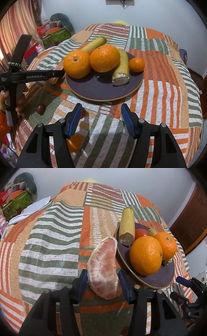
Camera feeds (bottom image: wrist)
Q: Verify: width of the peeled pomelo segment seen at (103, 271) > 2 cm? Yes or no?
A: yes
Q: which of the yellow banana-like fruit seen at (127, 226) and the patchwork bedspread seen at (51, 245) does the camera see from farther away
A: the yellow banana-like fruit
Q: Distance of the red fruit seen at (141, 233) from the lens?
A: 15 cm
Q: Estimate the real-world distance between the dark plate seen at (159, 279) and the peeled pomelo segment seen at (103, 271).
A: 13 cm
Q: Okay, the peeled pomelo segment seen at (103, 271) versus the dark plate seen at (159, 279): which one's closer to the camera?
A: the peeled pomelo segment
